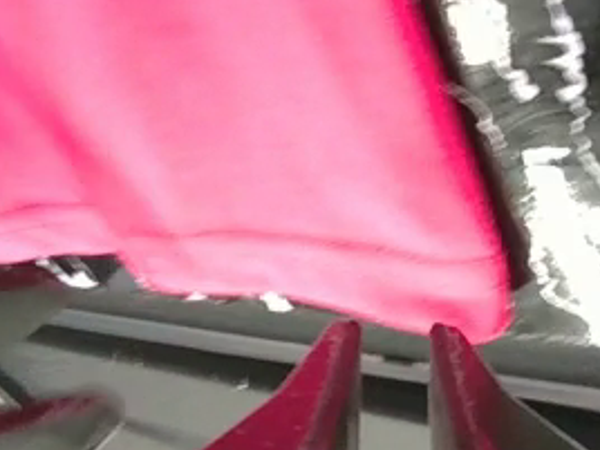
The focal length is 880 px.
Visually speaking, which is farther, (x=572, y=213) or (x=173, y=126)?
(x=173, y=126)

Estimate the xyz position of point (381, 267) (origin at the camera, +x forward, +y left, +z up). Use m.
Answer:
(0.184, -0.017, -0.009)

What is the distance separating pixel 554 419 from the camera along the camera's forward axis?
0.216m

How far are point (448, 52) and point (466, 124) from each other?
0.015 m

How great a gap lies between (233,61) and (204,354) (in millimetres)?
167

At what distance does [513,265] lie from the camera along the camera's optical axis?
0.175 metres

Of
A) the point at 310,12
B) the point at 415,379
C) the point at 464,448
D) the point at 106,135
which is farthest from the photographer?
the point at 415,379

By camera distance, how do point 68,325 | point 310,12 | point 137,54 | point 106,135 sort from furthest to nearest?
point 68,325, point 106,135, point 137,54, point 310,12

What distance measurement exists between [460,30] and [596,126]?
0.027 m

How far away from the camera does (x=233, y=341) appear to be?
291mm

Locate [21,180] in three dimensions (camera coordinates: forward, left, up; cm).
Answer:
(25.4, 7.7, 1.2)

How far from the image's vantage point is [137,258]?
0.233 m

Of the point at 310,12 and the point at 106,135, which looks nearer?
the point at 310,12

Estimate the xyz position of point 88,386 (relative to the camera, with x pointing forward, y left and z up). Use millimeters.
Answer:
(413, 95, -74)

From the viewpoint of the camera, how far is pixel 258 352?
289 mm

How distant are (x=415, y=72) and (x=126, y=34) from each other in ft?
0.203

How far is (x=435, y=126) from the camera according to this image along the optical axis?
5.87 inches

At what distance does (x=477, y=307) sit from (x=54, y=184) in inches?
4.93

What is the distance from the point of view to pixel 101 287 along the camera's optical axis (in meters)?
0.318

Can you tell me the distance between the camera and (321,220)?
0.607 ft

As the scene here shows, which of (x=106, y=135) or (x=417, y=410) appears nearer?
(x=106, y=135)

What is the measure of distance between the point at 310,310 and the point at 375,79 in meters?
0.103

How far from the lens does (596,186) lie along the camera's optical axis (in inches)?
5.80
